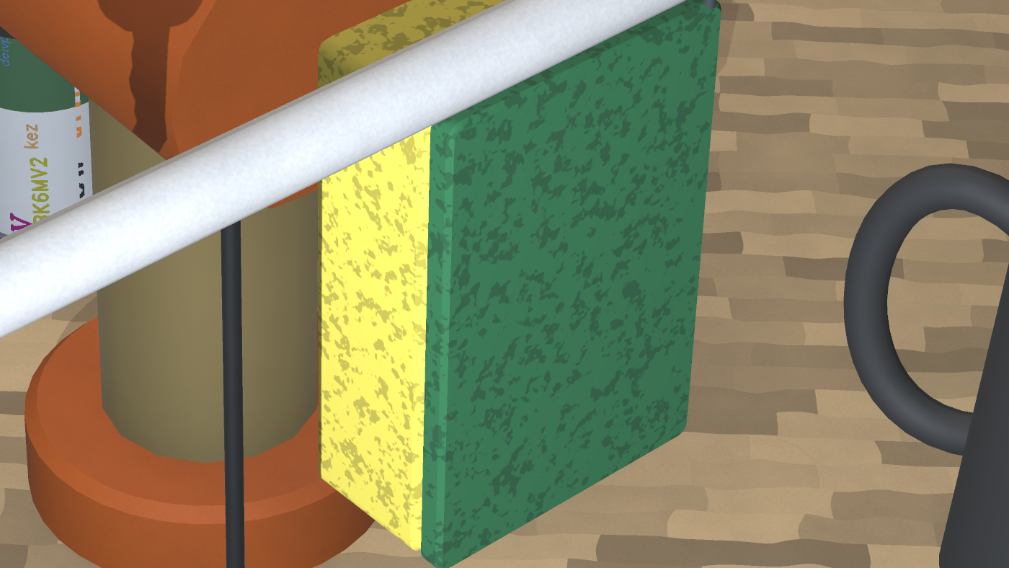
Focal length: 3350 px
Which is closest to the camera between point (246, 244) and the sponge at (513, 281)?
The sponge at (513, 281)
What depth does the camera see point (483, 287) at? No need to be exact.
Approx. 588 mm
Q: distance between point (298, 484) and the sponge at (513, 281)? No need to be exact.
Approx. 460 mm
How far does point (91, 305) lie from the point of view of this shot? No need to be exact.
Approx. 1171 mm
